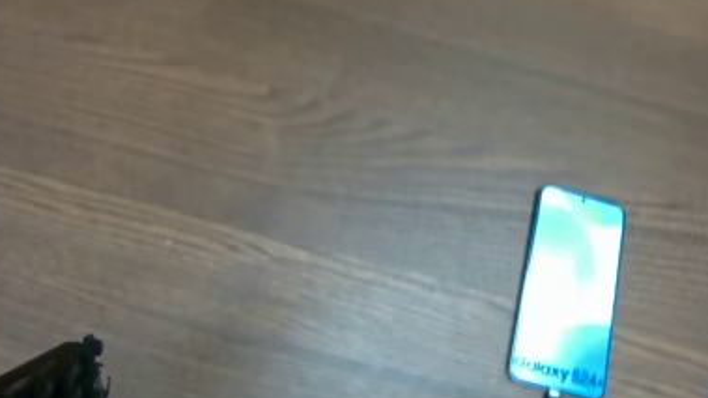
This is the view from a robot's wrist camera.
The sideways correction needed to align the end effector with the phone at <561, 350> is 13 cm right.
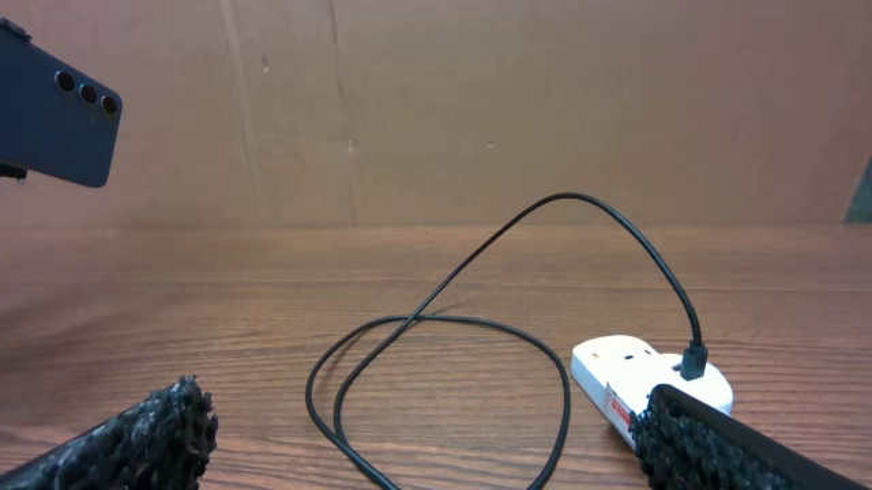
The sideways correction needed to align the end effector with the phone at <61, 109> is 25 cm left.
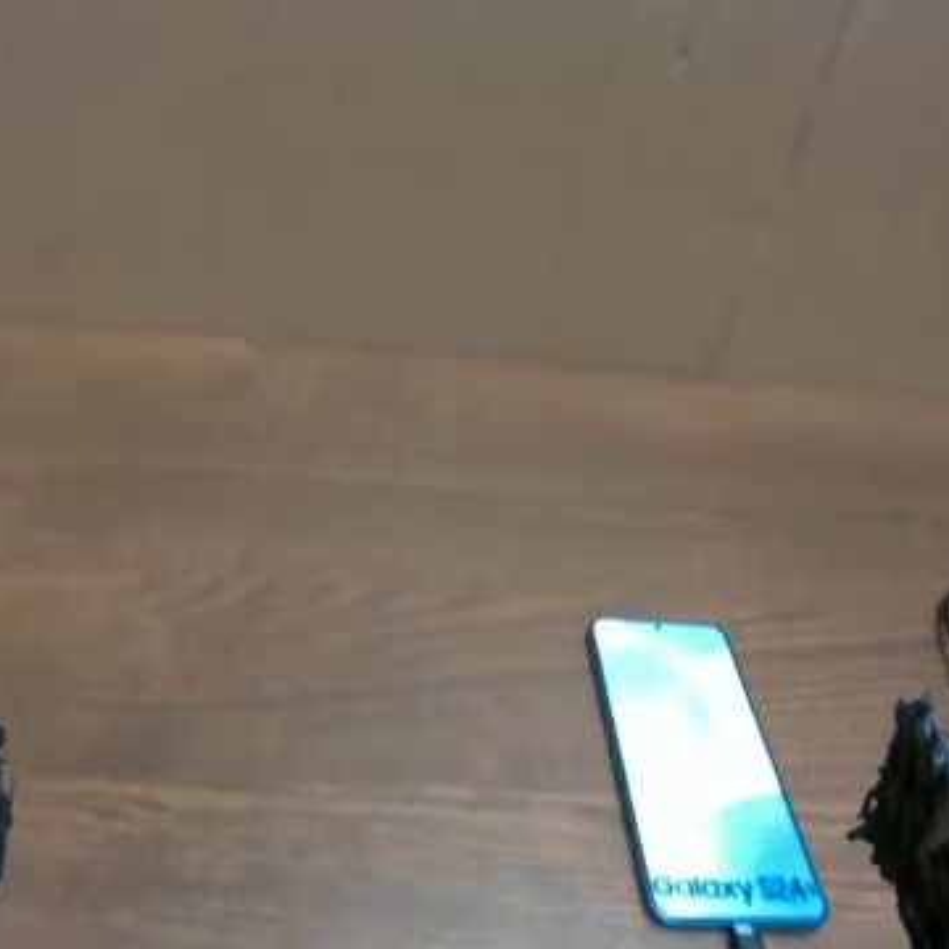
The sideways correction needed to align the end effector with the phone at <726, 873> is 13 cm right.
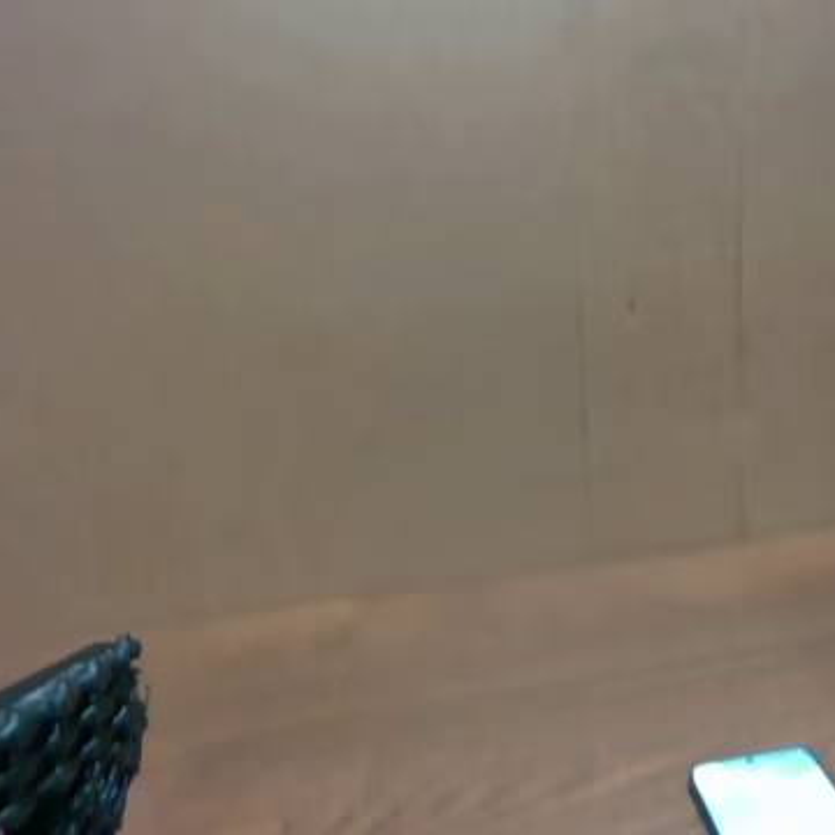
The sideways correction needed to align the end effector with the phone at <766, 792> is 15 cm right.
